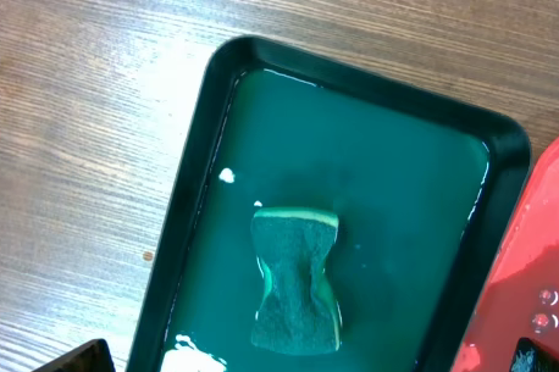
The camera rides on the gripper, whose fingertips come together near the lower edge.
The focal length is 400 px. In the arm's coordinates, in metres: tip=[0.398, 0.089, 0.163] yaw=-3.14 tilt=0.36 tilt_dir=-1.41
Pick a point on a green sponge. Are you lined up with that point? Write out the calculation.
Green sponge: at (295, 329)
Where the gripper would land: (328, 253)
Error right in the picture ≈ -0.019 m
Error up in the picture ≈ -0.047 m
Picture right, in the arm's axes = (cos(yaw), sin(yaw)) = (cos(-3.14), sin(-3.14)) = (-1.000, -0.002)
Picture up, in the arm's axes = (-sin(yaw), cos(yaw)) = (0.002, -1.000)
Move = error right · picture right + error up · picture up = -0.019 · (-1.000, -0.002) + (-0.047) · (0.002, -1.000) = (0.019, 0.047) m
Target = tip + move = (0.398, 0.089) + (0.019, 0.047) = (0.417, 0.136) m
Length of the move = √(0.019² + 0.047²) = 0.051 m
Lined up (within 0.02 m)? 0.051 ≥ 0.02, so no
